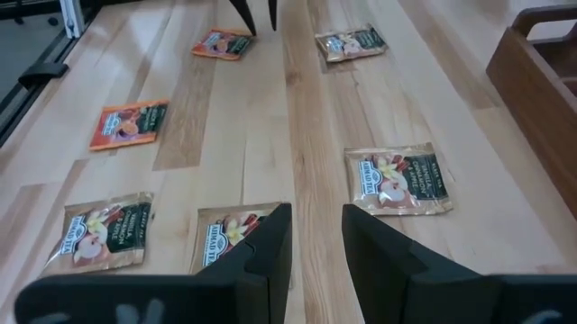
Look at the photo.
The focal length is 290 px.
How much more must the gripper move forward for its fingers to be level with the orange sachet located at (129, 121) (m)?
Something like 0.217 m.
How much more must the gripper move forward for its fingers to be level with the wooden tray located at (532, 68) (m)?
Something like 0.162 m.
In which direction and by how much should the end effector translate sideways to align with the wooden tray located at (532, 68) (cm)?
19.4 cm right, approximately.
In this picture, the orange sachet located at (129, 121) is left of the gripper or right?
Easy: left.
